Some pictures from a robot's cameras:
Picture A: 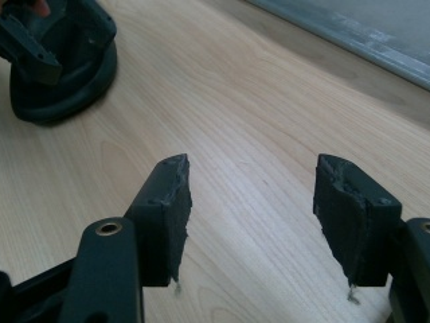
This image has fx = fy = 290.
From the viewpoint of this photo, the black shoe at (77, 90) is 28.7 centimetres away.
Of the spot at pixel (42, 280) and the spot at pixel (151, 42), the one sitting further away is the spot at pixel (151, 42).
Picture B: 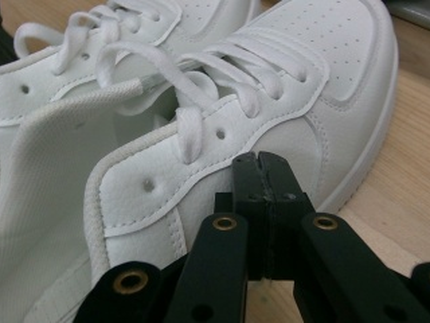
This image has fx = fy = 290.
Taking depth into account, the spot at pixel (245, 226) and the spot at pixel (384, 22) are 14.6 centimetres apart.
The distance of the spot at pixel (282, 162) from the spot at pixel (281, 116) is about 2.4 centimetres.
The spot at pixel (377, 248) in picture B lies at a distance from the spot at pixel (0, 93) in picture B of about 18.9 centimetres.
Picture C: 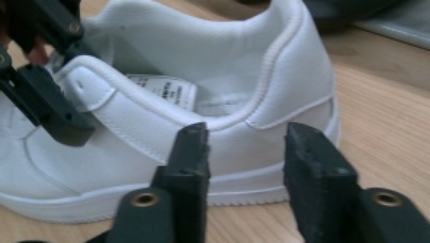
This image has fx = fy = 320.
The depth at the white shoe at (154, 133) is 14.1 centimetres.
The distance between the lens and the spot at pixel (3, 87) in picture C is 13.8 centimetres.
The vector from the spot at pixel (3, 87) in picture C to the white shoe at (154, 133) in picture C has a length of 6.8 centimetres.
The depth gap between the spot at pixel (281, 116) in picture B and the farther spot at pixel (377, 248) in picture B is 3.5 centimetres.
